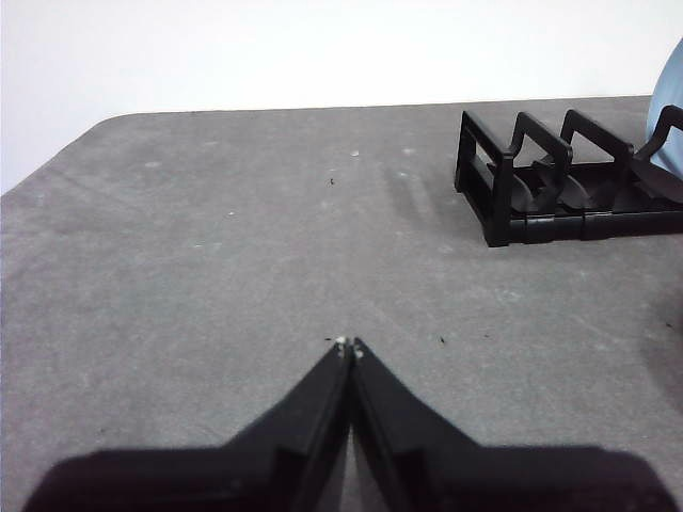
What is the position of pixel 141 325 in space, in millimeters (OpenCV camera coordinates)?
(-139, 46, 325)

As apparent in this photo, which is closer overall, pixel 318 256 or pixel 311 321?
pixel 311 321

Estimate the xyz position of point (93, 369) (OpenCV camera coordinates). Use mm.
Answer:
(-154, 68, 293)

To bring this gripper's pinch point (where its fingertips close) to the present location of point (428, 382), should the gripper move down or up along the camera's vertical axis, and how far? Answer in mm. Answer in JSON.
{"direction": "down", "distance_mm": 46}

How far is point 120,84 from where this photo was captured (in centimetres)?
71.5

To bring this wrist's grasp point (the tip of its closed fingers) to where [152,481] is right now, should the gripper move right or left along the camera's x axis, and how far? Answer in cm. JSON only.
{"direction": "left", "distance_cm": 2.1}

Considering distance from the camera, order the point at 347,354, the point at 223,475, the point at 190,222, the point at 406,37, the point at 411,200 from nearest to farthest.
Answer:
the point at 223,475, the point at 347,354, the point at 190,222, the point at 411,200, the point at 406,37

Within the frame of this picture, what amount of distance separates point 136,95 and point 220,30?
0.161 m

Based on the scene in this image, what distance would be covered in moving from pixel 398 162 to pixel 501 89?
311 millimetres

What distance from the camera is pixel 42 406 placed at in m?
0.270

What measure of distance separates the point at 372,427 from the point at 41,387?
27.0cm

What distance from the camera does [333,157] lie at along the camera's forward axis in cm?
57.4

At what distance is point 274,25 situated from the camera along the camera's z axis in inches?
27.02

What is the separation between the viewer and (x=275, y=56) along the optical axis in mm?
708

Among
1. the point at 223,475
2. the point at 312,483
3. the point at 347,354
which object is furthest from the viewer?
the point at 347,354

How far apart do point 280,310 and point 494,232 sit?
0.185m

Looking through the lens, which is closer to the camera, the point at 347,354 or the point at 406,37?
the point at 347,354

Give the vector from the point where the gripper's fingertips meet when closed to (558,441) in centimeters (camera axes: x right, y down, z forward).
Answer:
(10.6, 6.6, 11.4)

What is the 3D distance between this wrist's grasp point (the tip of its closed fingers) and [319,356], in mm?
169

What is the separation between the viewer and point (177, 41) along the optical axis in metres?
0.689

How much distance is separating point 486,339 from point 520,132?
237 mm

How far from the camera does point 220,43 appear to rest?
69.4cm

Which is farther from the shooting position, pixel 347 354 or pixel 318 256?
pixel 318 256

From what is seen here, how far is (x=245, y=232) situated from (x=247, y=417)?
0.662 feet

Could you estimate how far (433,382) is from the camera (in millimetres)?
279

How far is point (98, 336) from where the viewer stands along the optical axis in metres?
0.317

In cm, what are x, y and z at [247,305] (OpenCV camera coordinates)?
(-7.2, 3.4, 34.1)
